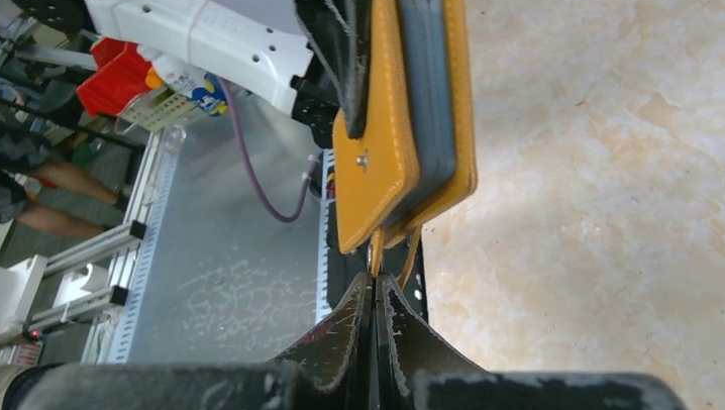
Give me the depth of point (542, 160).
42.3 centimetres
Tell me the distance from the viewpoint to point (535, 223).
39.6 centimetres
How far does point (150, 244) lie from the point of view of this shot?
74.9 centimetres
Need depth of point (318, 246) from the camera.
53.6 centimetres
